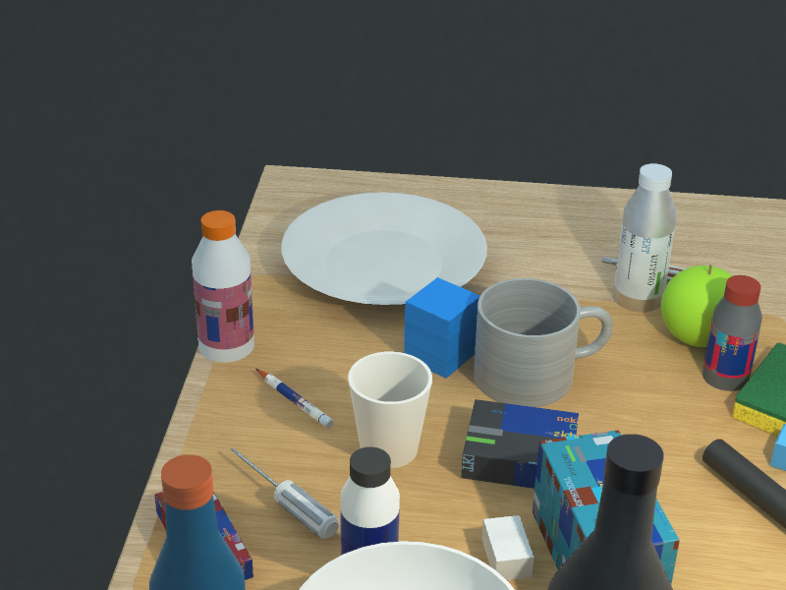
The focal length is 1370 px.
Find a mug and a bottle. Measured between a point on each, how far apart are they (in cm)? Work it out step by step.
Mug: at (531, 357), depth ≈ 119.7 cm
Bottle: at (645, 242), depth ≈ 130.6 cm
Offset in the image plane ≈ 15.9 cm
Depth offset = 130.6 − 119.7 = 10.9 cm
Distance = √(offset in the image plane² + depth offset²) = √(15.9² + 10.9²) = 19.3 cm
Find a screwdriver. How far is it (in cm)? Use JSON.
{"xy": [301, 505], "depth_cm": 109.4}
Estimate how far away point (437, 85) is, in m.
3.13
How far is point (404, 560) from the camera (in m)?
1.01
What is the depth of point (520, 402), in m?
1.23
